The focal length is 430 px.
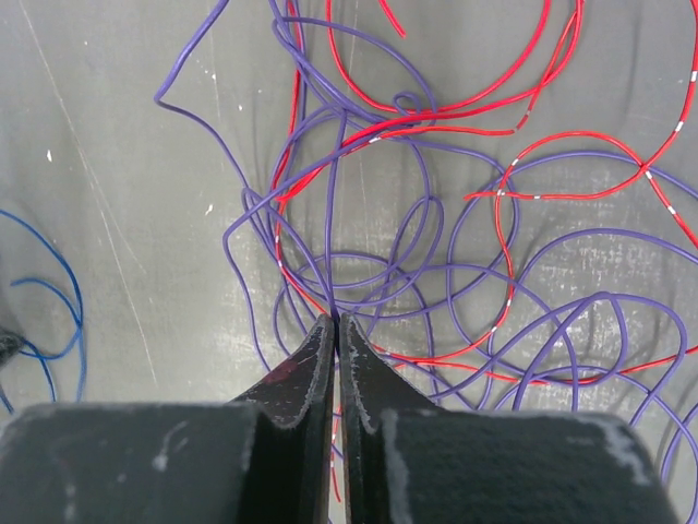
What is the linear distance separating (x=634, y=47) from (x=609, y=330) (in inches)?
4.34

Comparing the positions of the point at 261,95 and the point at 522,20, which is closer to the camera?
the point at 522,20

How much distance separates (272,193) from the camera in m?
0.21

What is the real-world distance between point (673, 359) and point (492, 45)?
0.486 feet

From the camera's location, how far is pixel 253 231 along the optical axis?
22.0cm

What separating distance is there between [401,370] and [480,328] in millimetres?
44

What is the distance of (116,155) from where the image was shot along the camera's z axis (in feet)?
0.77

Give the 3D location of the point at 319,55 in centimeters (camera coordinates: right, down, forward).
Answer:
(-1.3, -9.5, 19.1)

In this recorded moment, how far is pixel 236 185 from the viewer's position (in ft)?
0.71

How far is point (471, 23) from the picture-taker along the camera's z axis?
0.559ft

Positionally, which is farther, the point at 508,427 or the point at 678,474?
the point at 678,474

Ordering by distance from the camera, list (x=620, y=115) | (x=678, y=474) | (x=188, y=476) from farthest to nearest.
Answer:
(x=678, y=474) → (x=620, y=115) → (x=188, y=476)

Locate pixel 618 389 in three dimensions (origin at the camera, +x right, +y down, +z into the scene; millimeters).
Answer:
(116, 53, 182)

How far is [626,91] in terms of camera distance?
0.524 ft

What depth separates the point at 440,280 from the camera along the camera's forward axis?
19.6 cm

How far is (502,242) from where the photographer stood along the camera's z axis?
18.4 centimetres
